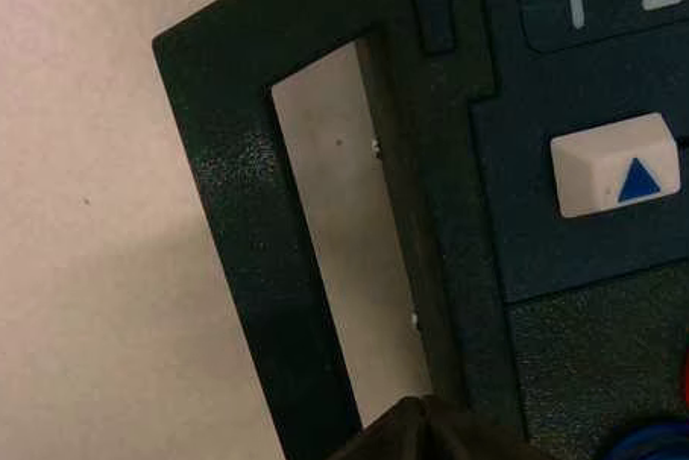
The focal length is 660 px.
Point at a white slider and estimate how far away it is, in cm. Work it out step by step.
Location: (613, 166)
Edge pixels: (556, 180), (678, 150)
Span in pixels = √((678 − 556)² + (180 − 150)²) = 126 px
Real span ≈ 2.0 cm
Distance from the camera = focal length × real span / span in pixels = 660 × 2.0 / 126 = 10.5 cm
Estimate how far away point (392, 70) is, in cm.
10.5
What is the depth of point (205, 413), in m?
0.222
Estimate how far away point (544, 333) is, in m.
0.124
